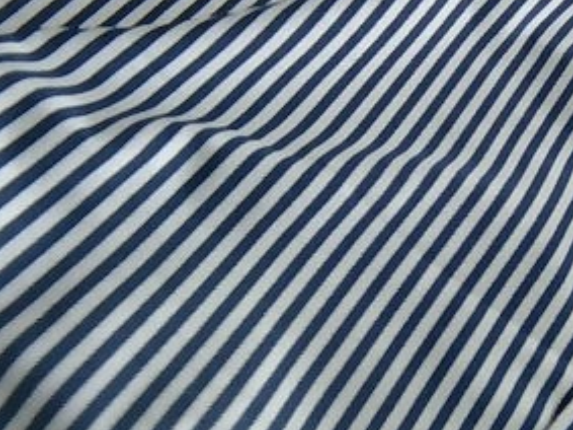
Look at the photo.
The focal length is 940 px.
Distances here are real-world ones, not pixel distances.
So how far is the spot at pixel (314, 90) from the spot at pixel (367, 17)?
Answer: 0.033 metres
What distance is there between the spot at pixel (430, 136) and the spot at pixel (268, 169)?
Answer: 0.053 metres
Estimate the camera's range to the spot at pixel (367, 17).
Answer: 0.278 metres
